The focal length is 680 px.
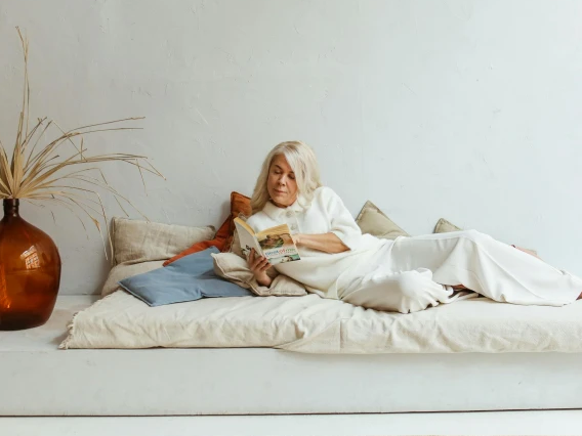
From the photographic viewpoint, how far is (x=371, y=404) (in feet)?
8.92

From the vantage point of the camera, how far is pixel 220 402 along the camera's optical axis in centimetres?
272

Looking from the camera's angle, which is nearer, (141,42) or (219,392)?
(219,392)

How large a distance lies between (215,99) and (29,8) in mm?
1097

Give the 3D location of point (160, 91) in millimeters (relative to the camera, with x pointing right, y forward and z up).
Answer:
(-706, 3709, 685)

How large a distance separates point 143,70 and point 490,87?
74.2 inches

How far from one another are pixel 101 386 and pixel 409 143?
6.67 feet

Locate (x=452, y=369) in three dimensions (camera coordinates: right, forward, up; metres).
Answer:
(0.64, 2.72, -0.61)

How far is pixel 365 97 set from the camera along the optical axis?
3.70 m

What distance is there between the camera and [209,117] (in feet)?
12.2

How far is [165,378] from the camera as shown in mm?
2722

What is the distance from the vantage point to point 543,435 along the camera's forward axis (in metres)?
2.44

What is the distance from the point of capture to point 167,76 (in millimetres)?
3697

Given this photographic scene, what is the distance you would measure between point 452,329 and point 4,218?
2.00 meters

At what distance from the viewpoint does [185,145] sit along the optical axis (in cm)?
374

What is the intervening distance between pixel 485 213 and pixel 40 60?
2561mm

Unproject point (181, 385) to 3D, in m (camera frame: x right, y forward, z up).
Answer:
(-0.43, 2.72, -0.66)

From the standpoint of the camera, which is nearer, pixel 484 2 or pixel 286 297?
pixel 286 297

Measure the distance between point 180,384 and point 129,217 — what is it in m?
1.33

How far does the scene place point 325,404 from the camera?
2716 mm
